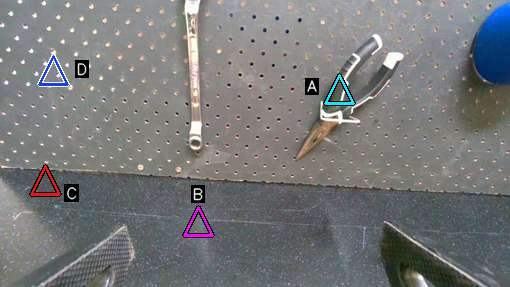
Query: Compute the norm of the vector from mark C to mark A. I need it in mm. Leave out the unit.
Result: 385
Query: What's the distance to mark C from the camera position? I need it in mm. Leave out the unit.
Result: 335
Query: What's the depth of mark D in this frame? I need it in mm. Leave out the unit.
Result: 307
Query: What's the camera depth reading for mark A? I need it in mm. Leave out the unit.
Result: 285
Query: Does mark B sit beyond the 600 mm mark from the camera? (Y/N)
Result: N
